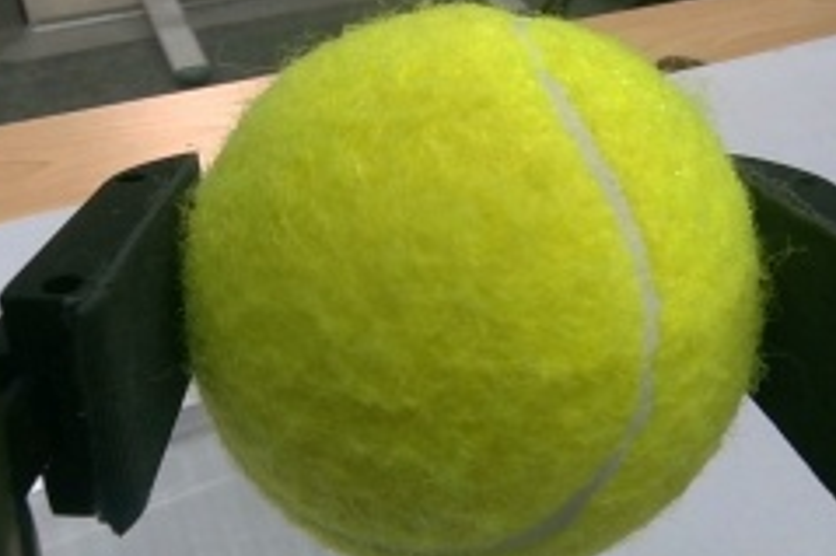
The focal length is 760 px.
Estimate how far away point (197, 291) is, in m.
0.091
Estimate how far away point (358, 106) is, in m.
0.079
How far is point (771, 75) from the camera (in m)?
0.484
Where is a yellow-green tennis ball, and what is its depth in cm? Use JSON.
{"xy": [473, 264], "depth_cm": 7.4}
